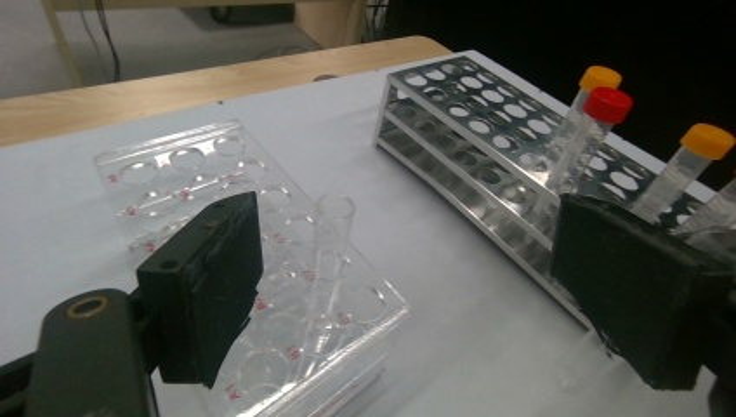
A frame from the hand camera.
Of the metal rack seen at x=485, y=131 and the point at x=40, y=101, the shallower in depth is the metal rack seen at x=485, y=131.
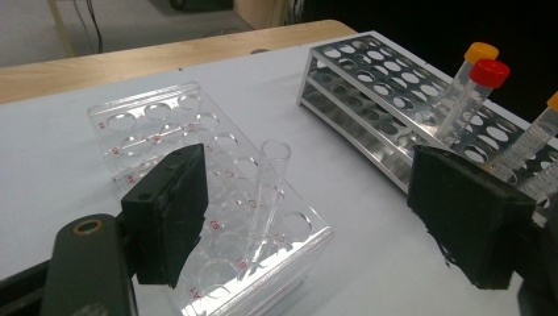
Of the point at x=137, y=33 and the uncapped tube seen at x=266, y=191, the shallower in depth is the uncapped tube seen at x=266, y=191.
